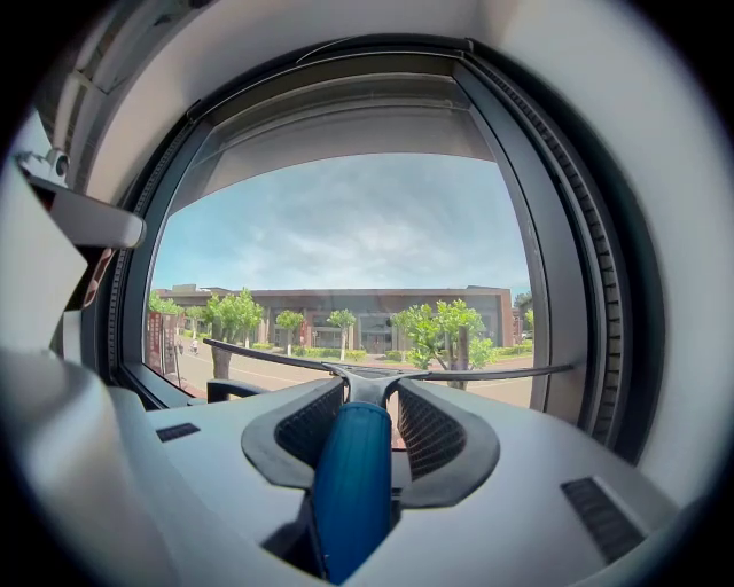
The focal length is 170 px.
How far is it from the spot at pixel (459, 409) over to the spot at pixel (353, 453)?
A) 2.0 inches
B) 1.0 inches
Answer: A
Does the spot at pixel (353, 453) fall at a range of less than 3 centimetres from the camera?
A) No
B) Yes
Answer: A
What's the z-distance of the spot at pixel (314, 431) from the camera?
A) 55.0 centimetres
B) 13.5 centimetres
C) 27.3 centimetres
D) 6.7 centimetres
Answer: D
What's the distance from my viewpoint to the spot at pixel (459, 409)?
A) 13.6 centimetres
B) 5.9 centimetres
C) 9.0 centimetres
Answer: B
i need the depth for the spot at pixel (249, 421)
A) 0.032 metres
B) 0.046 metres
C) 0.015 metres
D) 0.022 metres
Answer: B
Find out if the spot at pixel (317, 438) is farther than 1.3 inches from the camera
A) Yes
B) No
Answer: A
